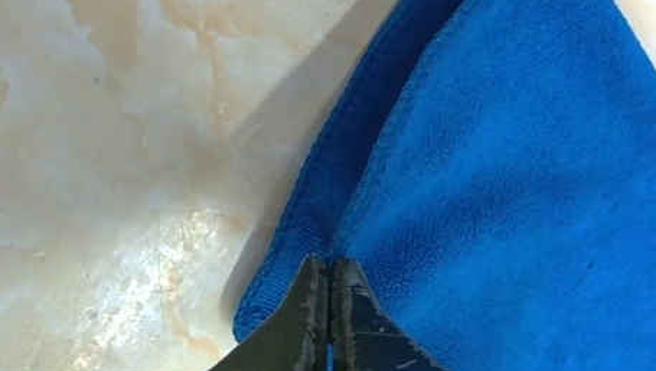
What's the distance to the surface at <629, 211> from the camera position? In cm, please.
24.2

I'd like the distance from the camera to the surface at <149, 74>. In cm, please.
15.1

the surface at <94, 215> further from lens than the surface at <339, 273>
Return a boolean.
True

